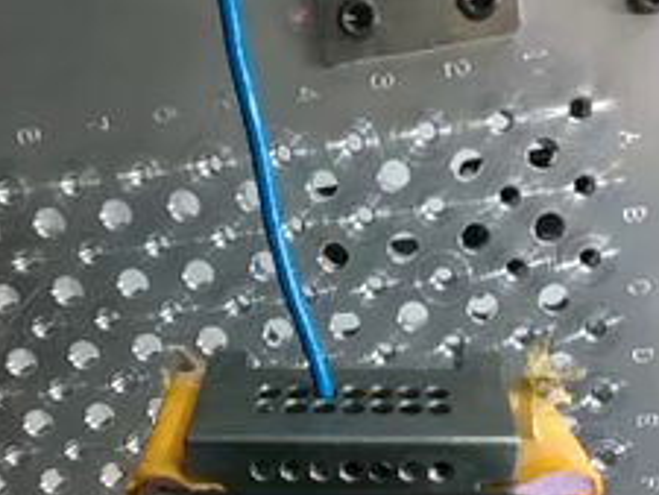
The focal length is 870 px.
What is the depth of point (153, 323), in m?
0.261
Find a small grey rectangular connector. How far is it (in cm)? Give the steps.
Location: (414, 429)
Edge pixels: (194, 420), (511, 420)
Size in the image = 511 - 194 = 317 px
Actual size: about 4.2 cm
Distance = focal length * actual size / size in the image = 870 * 4.2 / 317 = 11.5 cm
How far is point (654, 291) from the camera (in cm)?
24.3
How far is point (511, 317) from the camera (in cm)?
25.0
